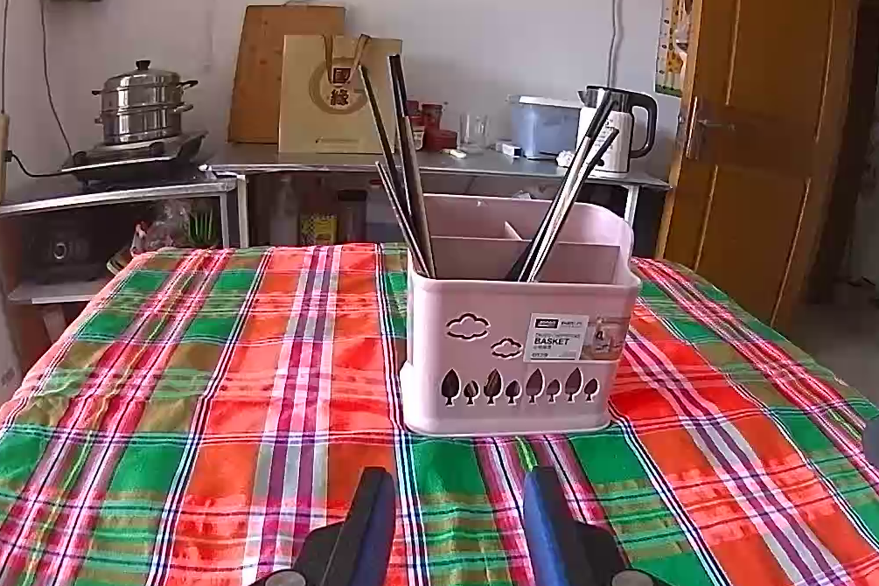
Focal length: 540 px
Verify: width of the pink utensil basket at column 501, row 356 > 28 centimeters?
No.
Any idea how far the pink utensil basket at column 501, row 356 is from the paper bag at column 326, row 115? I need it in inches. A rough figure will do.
47 inches.
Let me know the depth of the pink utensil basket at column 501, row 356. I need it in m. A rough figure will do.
0.34 meters.
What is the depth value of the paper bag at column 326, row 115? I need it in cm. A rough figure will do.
129 centimeters.
